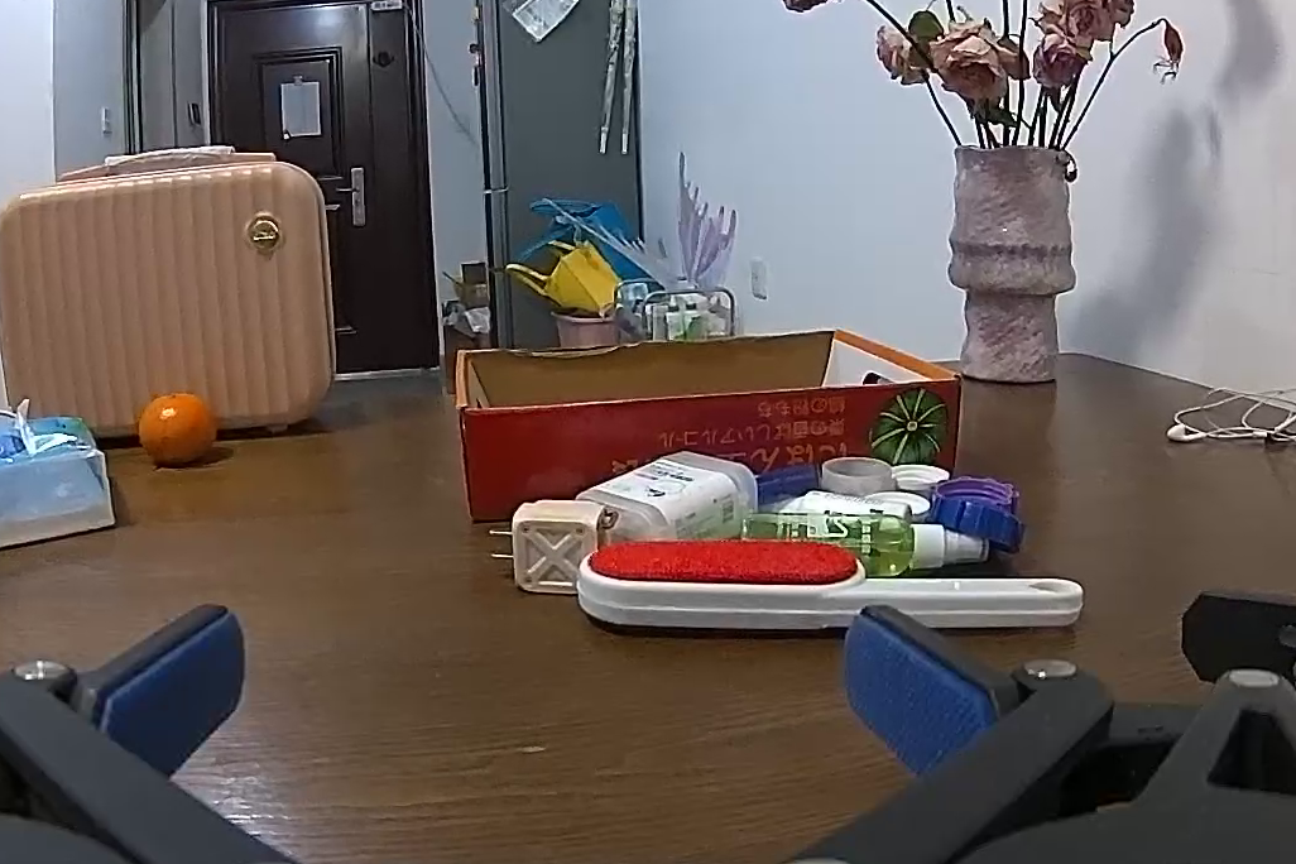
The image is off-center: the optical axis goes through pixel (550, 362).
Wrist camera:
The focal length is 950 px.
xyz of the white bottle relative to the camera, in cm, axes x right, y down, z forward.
(6.4, 6.1, 47.5)
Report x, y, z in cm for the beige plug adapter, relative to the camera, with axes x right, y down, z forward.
(0.3, 8.4, 45.9)
